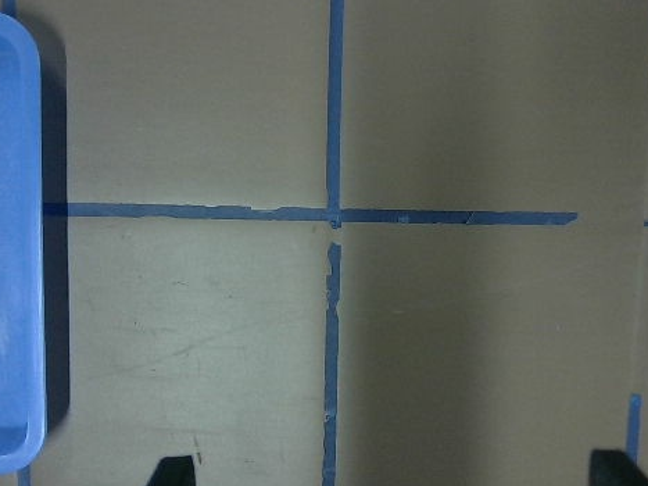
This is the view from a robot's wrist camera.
How much distance separates the camera from point column 251, row 439? Use cm.
50.8 centimetres
Point column 251, row 439 from point column 464, row 28, distance? Use cm.
35.2 centimetres
How far away from the viewer does point column 83, row 304 sit? Use cm.
49.5 centimetres
Is point column 101, row 106 less than 80 centimetres from the camera? Write 1 for yes and 0 for no.
1
i need the depth for point column 572, row 242
Use cm.
48.4 centimetres
I'd like the distance from the camera to point column 156, row 157. Use cm.
48.0 centimetres
